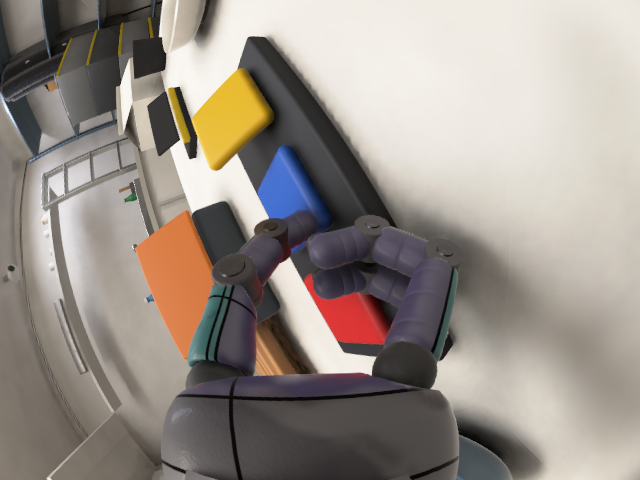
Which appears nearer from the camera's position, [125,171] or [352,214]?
[352,214]

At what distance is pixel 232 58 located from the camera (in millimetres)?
132

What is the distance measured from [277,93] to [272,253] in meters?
0.07

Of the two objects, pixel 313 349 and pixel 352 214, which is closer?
pixel 352 214

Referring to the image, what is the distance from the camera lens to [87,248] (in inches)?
64.60

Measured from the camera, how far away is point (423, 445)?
2.2 centimetres

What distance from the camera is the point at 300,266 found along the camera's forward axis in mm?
137

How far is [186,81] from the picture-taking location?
0.782ft

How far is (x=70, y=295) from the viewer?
4.046 feet

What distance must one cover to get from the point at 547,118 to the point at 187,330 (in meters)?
0.27

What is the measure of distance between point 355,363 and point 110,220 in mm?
2804

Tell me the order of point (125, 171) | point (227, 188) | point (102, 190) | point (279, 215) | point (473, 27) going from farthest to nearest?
point (102, 190), point (125, 171), point (227, 188), point (279, 215), point (473, 27)

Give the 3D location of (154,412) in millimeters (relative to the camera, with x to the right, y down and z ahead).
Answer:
(-1551, 1617, 1464)

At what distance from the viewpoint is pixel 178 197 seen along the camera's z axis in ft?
3.77

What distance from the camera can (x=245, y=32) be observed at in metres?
0.11

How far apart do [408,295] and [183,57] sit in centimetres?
37.4

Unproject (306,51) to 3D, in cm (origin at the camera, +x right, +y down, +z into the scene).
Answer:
(-0.6, -8.4, 8.4)

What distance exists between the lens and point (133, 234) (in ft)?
6.37

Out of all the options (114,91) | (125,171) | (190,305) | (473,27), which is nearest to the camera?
(473,27)

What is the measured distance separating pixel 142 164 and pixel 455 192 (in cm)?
156.7

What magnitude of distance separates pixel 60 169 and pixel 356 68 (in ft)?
8.38

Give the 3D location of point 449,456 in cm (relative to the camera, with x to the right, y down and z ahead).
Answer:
(2.0, 3.3, 2.2)

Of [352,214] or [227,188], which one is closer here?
[352,214]
